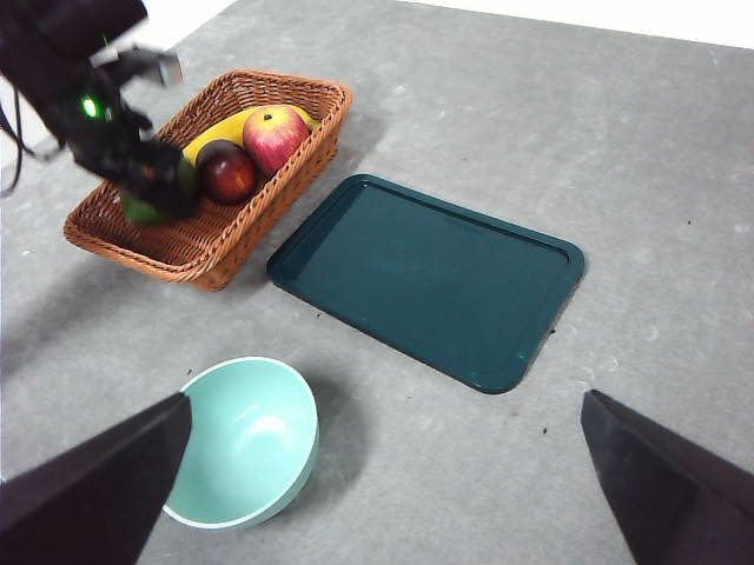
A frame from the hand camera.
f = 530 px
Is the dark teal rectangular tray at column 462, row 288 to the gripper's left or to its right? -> Right
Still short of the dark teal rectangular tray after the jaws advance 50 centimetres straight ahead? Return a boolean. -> False
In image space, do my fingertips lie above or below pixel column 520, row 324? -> Below
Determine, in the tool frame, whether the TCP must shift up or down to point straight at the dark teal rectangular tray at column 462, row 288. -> Down
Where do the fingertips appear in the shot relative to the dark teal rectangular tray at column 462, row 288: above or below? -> Below
